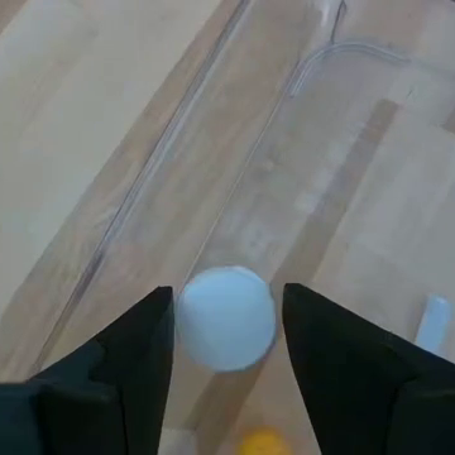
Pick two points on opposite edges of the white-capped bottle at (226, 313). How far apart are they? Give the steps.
True span ≈ 2.6 cm
Edges: (226, 267), (226, 372)
Span in pixels = 372 − 267 = 105 px
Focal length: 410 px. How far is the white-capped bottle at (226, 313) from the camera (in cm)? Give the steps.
Distance from the camera = focal length × true span / span in pixels = 410 × 2.6 / 105 = 10.2 cm
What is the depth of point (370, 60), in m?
0.19
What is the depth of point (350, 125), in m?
0.18
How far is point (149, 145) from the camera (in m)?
0.19
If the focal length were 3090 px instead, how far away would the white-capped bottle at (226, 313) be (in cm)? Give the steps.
Distance from the camera = focal length × true span / span in pixels = 3090 × 2.6 / 105 = 76.5 cm
